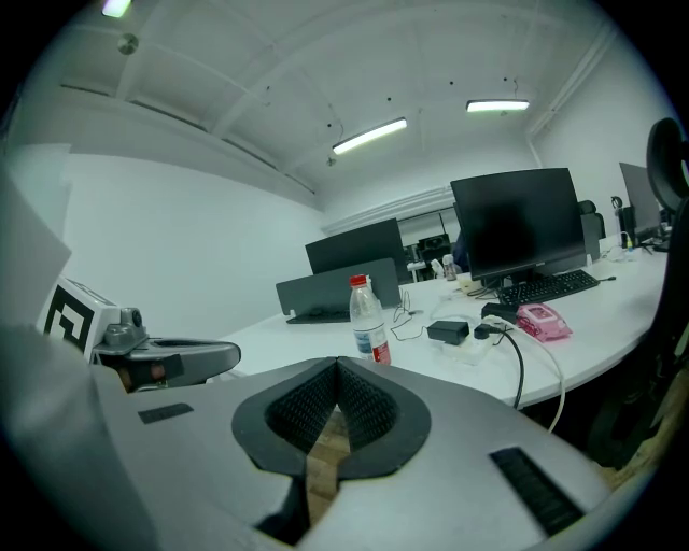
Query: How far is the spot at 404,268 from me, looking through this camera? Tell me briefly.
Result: I'd say 2.9 ft.
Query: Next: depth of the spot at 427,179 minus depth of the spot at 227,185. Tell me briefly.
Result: By about 3.8 ft.
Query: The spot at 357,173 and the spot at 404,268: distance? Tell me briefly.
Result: I get 11.5 ft.
